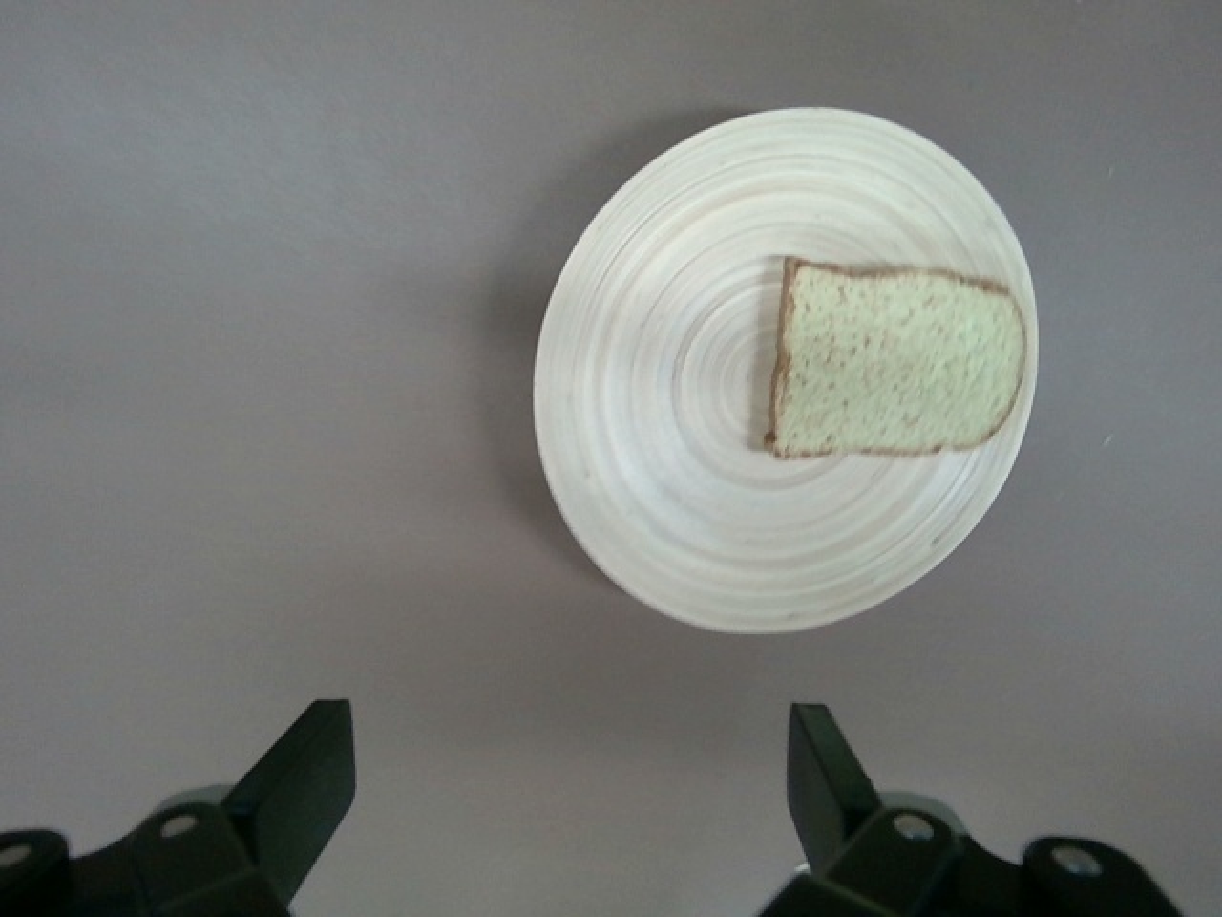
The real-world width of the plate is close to 294 millimetres.
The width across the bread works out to 141 millimetres.
